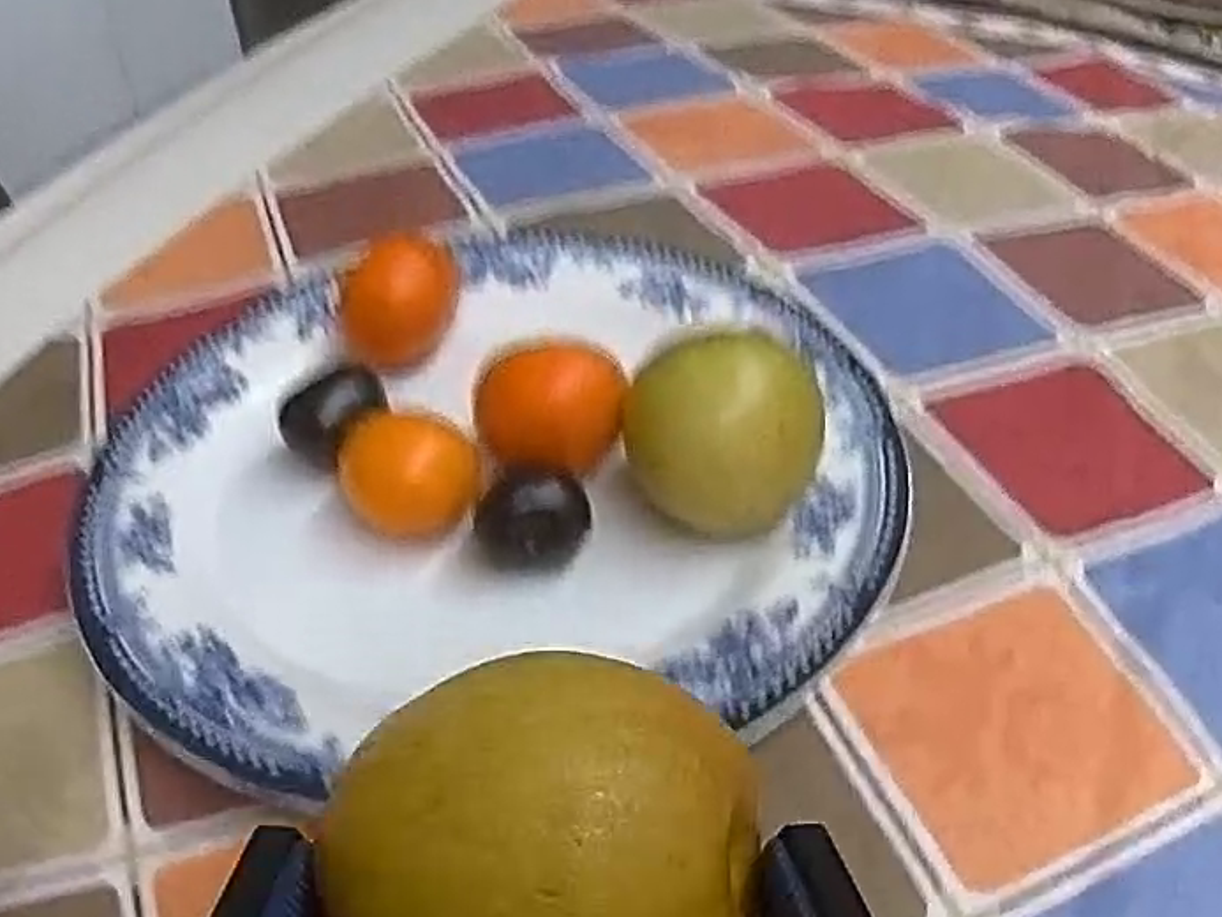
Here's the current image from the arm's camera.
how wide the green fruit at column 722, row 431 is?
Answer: Approximately 4.7 centimeters
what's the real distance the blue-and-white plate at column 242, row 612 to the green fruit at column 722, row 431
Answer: Approximately 12.2 centimeters
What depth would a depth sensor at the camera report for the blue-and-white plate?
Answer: Approximately 26.0 centimeters
